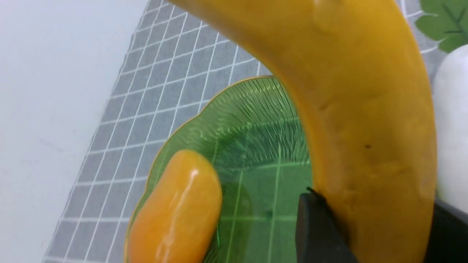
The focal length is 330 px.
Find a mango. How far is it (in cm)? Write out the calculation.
Position in the image: (175, 208)
Edges: (146, 200), (213, 232)
Size in pixels = √((213 − 146)² + (232 − 200)²) = 74 px
Actual size ≈ 6.8 cm
Distance = focal length × actual size / size in pixels = 330 × 6.8 / 74 = 30.3 cm
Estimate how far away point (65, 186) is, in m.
0.474
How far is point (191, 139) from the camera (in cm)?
34.9
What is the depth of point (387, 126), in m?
0.078
